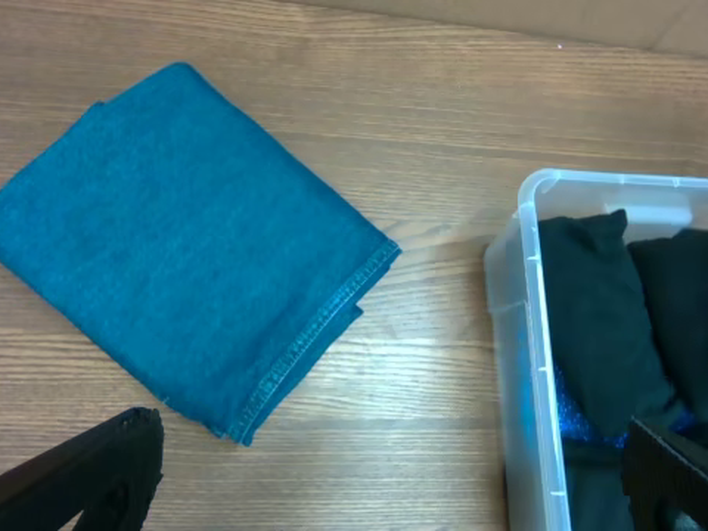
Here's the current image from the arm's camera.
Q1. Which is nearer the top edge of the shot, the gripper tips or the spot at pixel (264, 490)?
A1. the gripper tips

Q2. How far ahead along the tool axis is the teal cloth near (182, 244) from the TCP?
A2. 29.0 centimeters

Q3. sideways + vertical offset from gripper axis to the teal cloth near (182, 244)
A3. left: 17.2 centimeters; down: 8.4 centimeters

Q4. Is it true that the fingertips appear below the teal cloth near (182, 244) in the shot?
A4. yes

